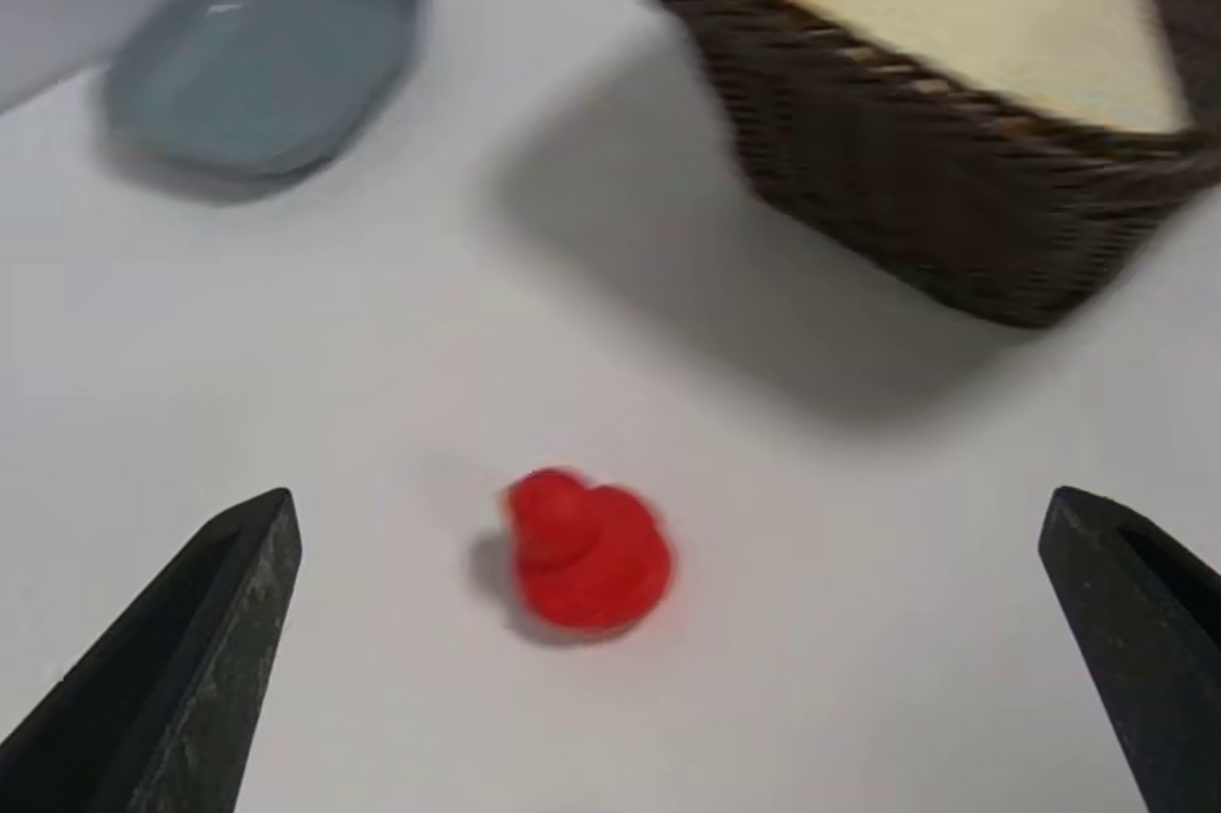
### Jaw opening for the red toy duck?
0.046 metres, roughly.

